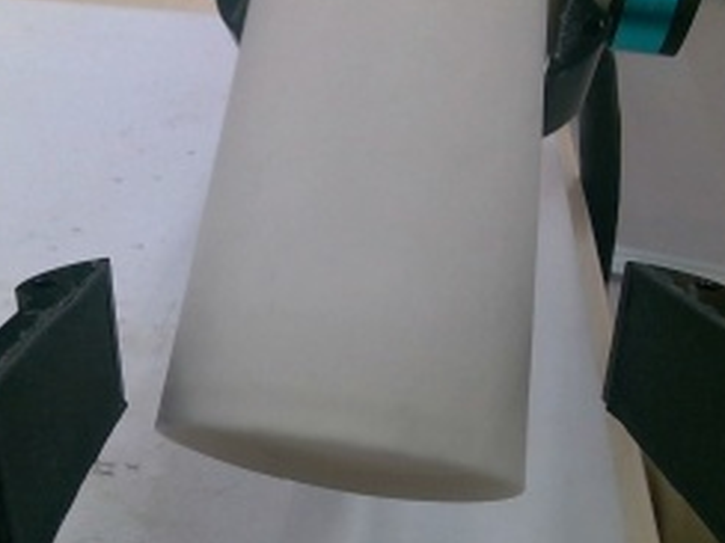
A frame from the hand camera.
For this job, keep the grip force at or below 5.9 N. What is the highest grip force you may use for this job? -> The highest grip force I may use is 5.9 N.
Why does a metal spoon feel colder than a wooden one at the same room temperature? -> Metal conducts heat away from your skin faster than wood does.
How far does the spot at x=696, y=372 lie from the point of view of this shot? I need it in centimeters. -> 8.1
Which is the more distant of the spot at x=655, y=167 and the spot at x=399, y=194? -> spot at x=655, y=167
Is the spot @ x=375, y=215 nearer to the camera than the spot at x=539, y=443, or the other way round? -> spot @ x=375, y=215
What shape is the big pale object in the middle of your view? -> It is roughly cylindrical, with a curved lower edge.
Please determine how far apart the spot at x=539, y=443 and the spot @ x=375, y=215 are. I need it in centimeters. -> 16.5
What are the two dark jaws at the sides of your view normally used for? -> They are normally used for gripping and holding objects.
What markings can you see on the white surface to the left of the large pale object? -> Small dark specks and smudges
